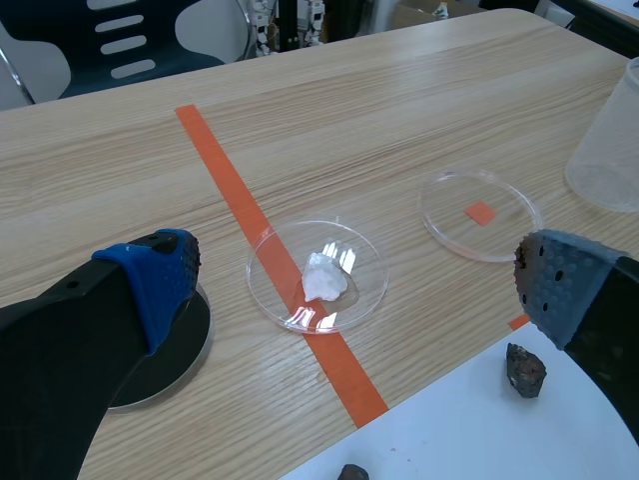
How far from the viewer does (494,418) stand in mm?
206

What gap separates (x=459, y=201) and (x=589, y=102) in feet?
0.812

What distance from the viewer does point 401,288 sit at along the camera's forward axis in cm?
25.6

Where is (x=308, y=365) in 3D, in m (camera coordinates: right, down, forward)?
(-0.008, 0.066, 0.220)

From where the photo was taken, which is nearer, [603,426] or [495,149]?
[603,426]

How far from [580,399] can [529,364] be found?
43 mm

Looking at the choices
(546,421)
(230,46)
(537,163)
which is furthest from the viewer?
(230,46)

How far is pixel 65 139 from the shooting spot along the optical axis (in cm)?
33.3

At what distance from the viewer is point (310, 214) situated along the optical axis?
0.293 meters

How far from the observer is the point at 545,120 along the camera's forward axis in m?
0.396

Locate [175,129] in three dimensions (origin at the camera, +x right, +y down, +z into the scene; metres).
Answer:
(-0.132, -0.105, 0.350)

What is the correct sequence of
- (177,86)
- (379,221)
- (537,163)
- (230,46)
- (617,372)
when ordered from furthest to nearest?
(230,46) > (177,86) > (537,163) > (379,221) > (617,372)

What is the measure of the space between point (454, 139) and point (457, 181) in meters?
0.061

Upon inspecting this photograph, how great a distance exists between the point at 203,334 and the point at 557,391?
0.659 ft

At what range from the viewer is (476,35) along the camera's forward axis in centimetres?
52.1

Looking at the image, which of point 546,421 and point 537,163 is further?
point 537,163

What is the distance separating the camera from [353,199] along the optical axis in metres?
0.306

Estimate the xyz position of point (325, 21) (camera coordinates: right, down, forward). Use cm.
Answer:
(0.9, -71.6, 123.7)

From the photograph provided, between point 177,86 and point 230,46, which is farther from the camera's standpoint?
point 230,46

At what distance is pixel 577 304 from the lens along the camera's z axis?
85 millimetres

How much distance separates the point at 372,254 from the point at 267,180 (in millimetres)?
107

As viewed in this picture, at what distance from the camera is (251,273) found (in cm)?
25.7

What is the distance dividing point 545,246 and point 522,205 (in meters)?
0.246
